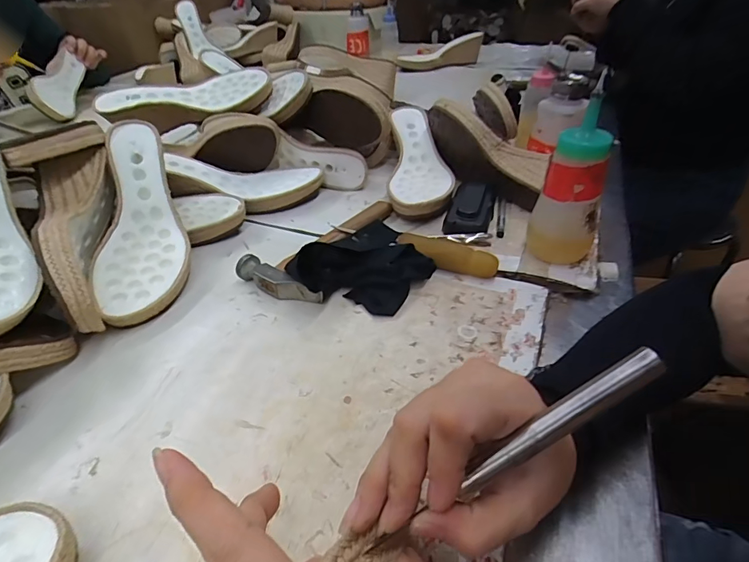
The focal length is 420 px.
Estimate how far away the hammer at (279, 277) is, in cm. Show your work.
Edge pixels: (235, 273), (391, 210)
True size across the line of sight ≈ 18.9 cm
Size in the image = √((391 − 235)² + (273 − 210)²) = 168 px
Distance = focal length × true size / size in the image = 420 × 18.9 / 168 = 47.2 cm
